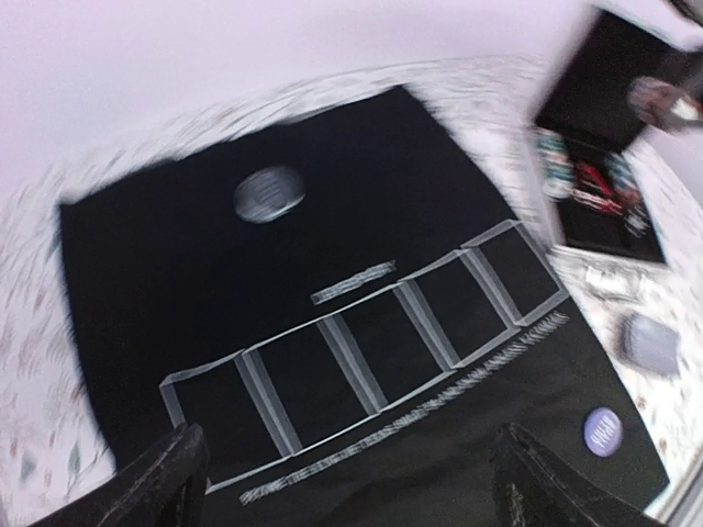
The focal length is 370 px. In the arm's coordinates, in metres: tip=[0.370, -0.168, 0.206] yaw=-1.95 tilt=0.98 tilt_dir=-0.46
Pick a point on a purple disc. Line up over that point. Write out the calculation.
Purple disc: pixel (604, 427)
Spot straight below the gripper: (320, 454)
Error right in the image ≈ 0.274 m
Error up in the image ≈ -0.003 m
Image right, in the arm's axes = (cos(yaw), sin(yaw)) = (cos(-1.95), sin(-1.95)) = (-0.370, -0.929)
Image up, in the arm's axes = (-sin(yaw), cos(yaw)) = (0.929, -0.370)
Move = error right * image right + error up * image up = 0.274 * (-0.370, -0.929) + (-0.003) * (0.929, -0.370) = (-0.104, -0.253) m
Goal = tip + move = (0.370, -0.168) + (-0.104, -0.253) = (0.266, -0.421) m
Length of the move = sqrt((-0.104)^2 + (-0.253)^2) = 0.274 m
Lined up before the move (within 0.02 m)? 0.274 >= 0.02, so no
